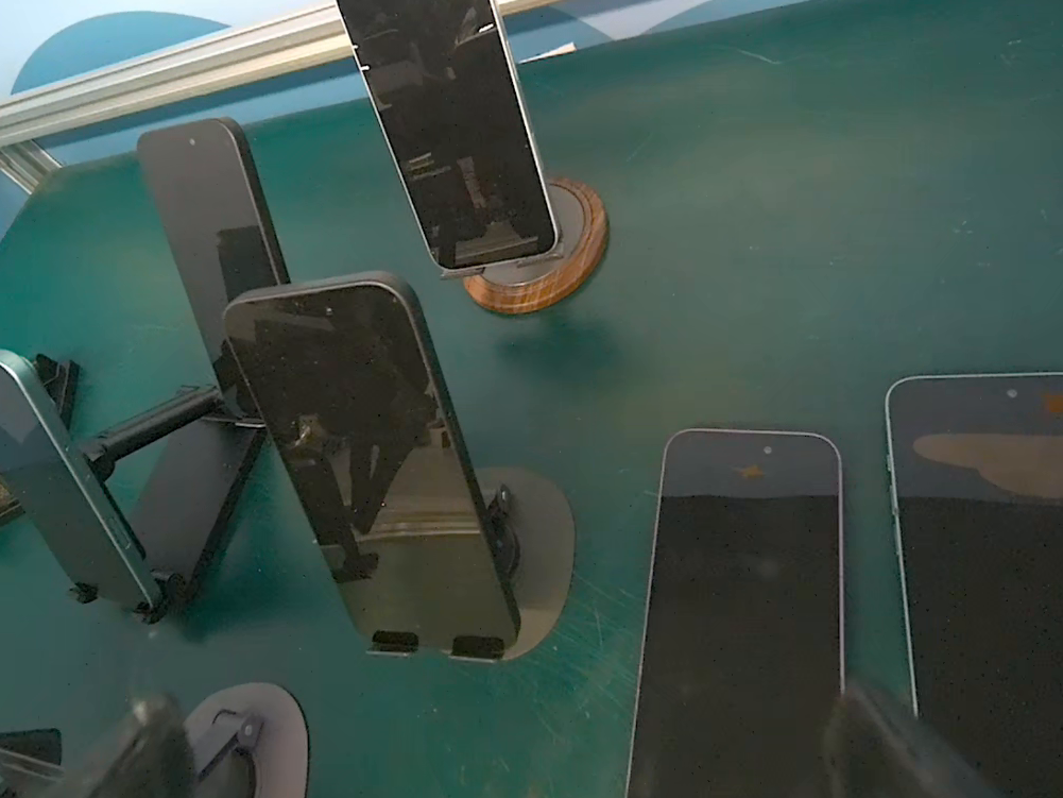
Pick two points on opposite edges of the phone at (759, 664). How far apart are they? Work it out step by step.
Actual span ~ 7.2 cm
Opposite edges: (640, 664), (843, 664)
Apparent span = 843 - 640 = 203 px
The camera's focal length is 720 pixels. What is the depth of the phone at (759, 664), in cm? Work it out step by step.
Distance from the camera = focal length * actual span / apparent span = 720 * 7.2 / 203 = 25.5 cm
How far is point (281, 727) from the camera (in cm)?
32.5
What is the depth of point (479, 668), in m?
0.305
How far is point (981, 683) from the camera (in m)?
0.234
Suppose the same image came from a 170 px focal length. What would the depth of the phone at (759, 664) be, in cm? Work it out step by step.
Distance from the camera = focal length * actual span / apparent span = 170 * 7.2 / 203 = 6.0 cm
